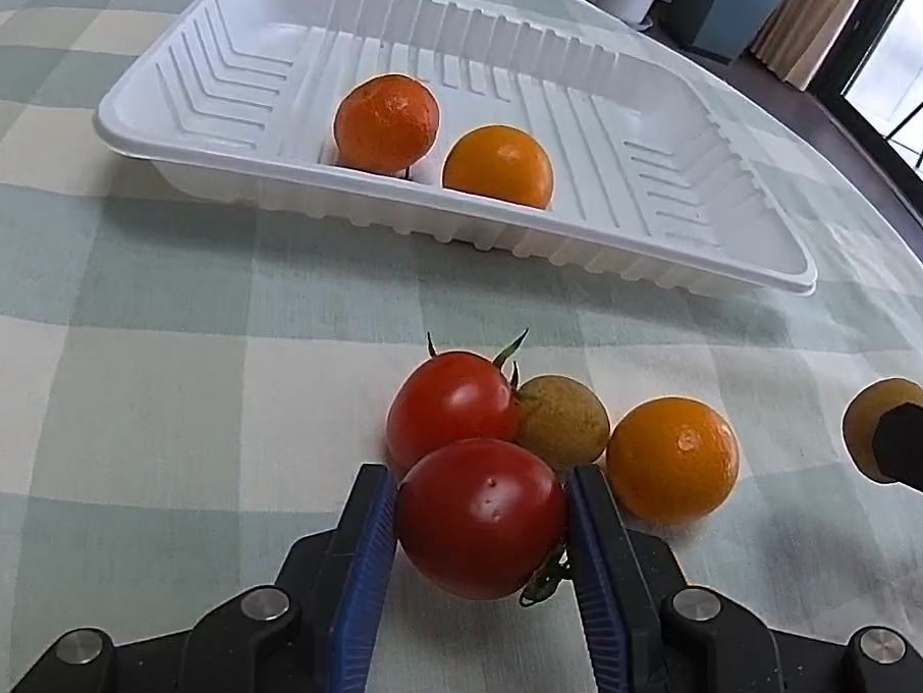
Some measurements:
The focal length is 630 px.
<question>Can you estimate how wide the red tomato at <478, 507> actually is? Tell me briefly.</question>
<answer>Around 3.0 centimetres across.</answer>
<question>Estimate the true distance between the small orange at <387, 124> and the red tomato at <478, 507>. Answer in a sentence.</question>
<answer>The distance is about 15.4 centimetres.</answer>
